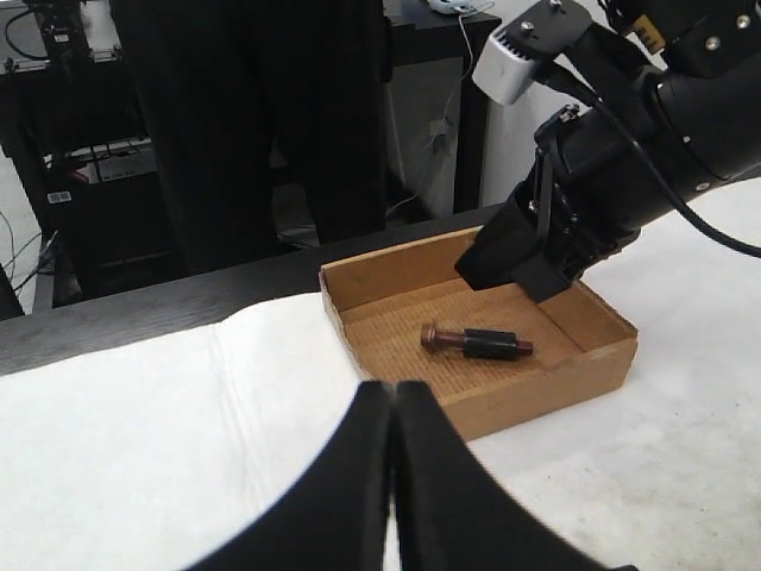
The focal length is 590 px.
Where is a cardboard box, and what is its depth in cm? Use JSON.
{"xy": [387, 292], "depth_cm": 45.5}
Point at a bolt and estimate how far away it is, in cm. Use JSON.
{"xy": [715, 42], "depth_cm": 24.1}
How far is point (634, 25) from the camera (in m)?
0.259
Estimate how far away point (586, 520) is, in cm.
30.0
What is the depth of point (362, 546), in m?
0.064
